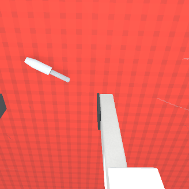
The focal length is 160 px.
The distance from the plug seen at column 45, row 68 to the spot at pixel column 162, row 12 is 4 inches.
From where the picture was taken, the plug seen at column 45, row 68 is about 5 inches away.
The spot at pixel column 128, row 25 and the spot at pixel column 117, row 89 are 2 inches apart.
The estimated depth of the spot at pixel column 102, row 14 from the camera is 4 inches.
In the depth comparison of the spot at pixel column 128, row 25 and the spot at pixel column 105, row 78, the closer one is the spot at pixel column 128, row 25.
